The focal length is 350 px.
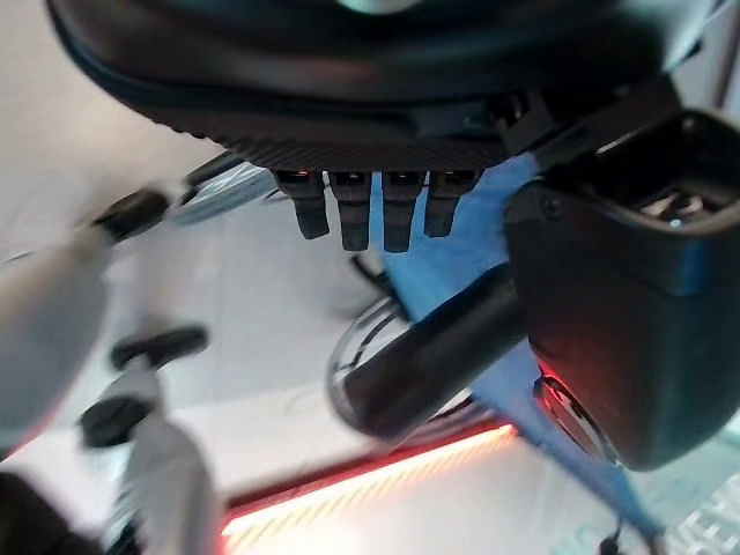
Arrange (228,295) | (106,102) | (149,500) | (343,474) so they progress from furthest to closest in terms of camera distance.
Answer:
(343,474) → (228,295) → (106,102) → (149,500)

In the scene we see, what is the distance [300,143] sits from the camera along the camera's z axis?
0.07m

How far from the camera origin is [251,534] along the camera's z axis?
0.98 m

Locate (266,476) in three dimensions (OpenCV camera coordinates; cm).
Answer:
(-33.4, 53.4, 99.0)

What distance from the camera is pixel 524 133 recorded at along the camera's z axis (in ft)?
0.18

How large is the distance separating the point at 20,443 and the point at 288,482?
3.186 ft

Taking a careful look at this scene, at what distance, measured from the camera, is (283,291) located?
902mm

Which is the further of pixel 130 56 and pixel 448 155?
pixel 448 155

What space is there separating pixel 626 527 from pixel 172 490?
45.1 centimetres

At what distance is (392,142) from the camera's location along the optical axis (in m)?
0.06

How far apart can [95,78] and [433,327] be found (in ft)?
0.27

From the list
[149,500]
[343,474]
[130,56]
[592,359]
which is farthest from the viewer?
[343,474]

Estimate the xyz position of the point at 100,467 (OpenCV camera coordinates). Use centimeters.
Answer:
(-35.4, 22.5, 43.5)

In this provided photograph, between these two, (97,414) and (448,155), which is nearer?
(448,155)

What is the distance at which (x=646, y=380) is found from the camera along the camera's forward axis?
5.7cm

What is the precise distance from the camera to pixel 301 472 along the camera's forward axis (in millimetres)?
1050

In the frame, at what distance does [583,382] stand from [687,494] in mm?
1567

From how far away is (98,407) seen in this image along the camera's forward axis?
0.45m

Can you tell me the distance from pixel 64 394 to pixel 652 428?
0.32 metres

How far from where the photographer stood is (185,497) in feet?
1.06

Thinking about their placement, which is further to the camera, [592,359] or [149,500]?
[149,500]

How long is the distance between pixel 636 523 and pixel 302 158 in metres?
0.46

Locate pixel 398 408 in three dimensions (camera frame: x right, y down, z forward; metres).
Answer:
(0.003, 0.031, 0.089)
